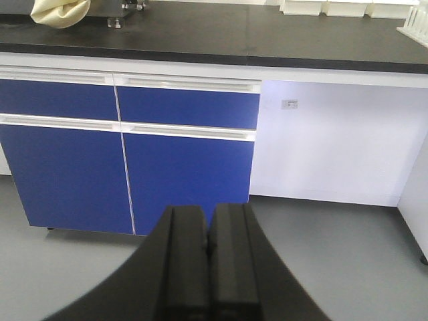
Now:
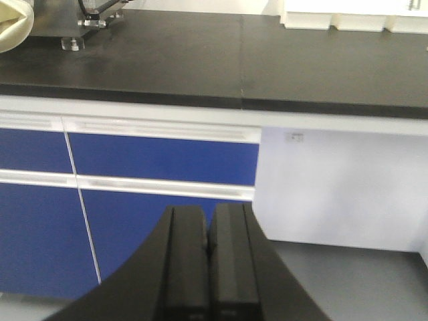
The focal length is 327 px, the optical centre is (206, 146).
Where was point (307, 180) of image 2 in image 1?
[301, 143]
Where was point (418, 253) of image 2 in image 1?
[396, 207]
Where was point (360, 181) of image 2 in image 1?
[346, 143]
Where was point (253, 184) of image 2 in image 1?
[255, 128]
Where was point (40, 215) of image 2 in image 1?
[89, 155]
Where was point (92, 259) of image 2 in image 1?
[127, 194]
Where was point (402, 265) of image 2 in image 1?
[383, 218]
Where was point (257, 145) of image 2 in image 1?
[259, 95]
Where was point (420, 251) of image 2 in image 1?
[398, 205]
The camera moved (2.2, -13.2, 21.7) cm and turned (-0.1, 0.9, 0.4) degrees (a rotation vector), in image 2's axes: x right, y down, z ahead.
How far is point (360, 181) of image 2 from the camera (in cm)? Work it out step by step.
Match in image 1: (346, 143)
Lens distortion: small
With the camera's turn undone = (346, 143) rotated by (0.1, -0.9, -0.4) degrees = (340, 141)
Parallax in y = 141 - 181 = -40 px
Pixels from centre = 141 - 146 = -5 px
Depth = (focal length × move down - pixels from centre × move ahead) / parallax = (327 × (-13.2) - (-5) × 21.7) / (-40) = (-4316.4 - (-108.5)) / (-40) = -4207.9 / (-40) = 105.2 cm
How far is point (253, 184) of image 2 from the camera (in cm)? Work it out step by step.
Match in image 1: (255, 128)
Lens distortion: small
With the camera's turn undone = (255, 128) rotated by (0.1, -0.9, -0.4) degrees = (250, 127)
Parallax in y = 127 - 184 = -57 px
Pixels from centre = 127 - 146 = -19 px
Depth = (focal length × move down - pixels from centre × move ahead) / parallax = (327 × (-13.2) - (-19) × 21.7) / (-57) = (-4316.4 - (-412.3)) / (-57) = -3904.1 / (-57) = 68.5 cm
